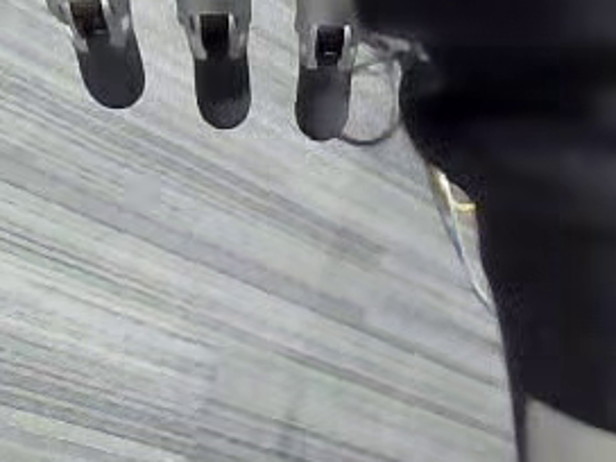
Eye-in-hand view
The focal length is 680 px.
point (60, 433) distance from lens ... 57.9 centimeters
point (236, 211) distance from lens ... 69.2 centimeters
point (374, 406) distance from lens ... 76.0 centimeters
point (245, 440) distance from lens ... 67.2 centimeters
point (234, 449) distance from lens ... 66.5 centimeters
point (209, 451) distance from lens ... 65.0 centimeters
